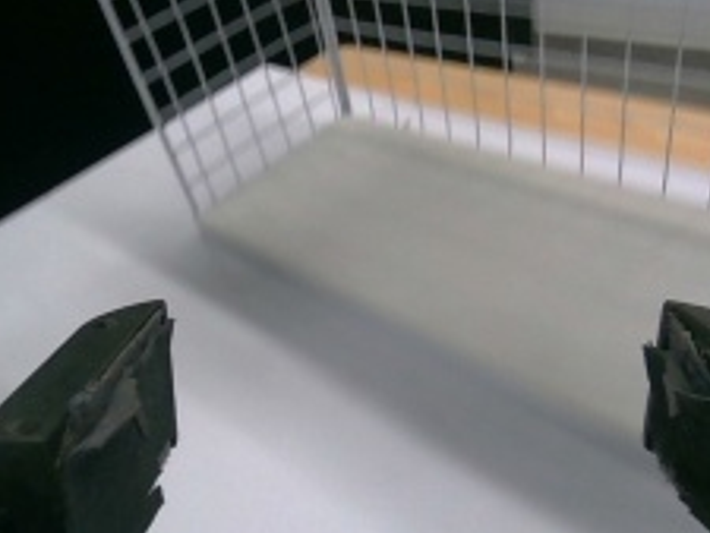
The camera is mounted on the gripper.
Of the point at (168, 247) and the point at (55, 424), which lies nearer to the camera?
The point at (55, 424)

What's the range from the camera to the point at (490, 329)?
35.7 centimetres

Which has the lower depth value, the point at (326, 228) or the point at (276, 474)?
The point at (276, 474)

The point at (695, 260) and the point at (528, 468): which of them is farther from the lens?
The point at (695, 260)

